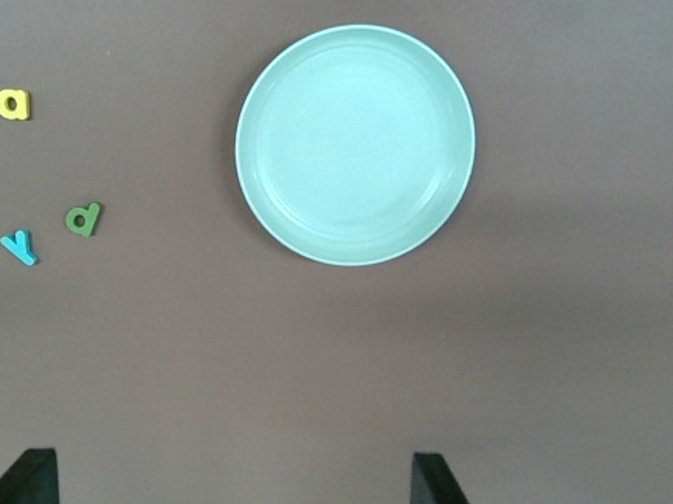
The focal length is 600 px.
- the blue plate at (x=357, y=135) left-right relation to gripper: right
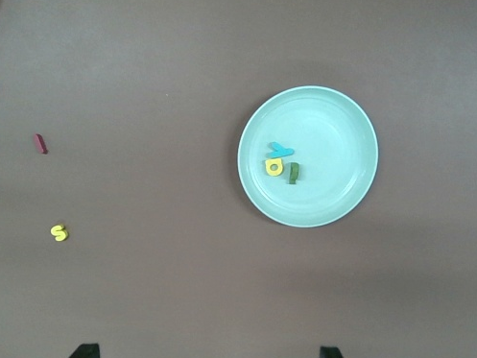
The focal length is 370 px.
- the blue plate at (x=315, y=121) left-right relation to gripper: right
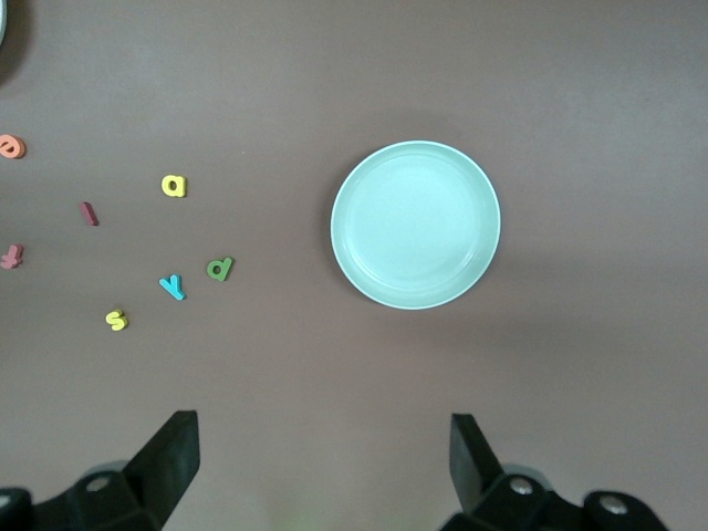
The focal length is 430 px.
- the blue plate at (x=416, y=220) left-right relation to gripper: right
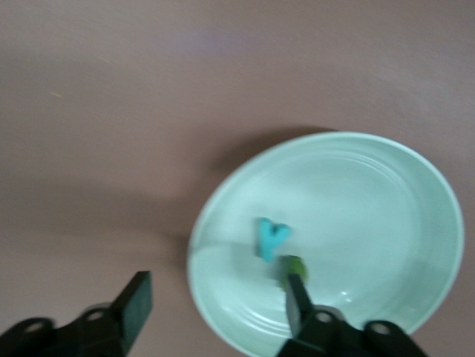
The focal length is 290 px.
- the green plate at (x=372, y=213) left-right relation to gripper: right
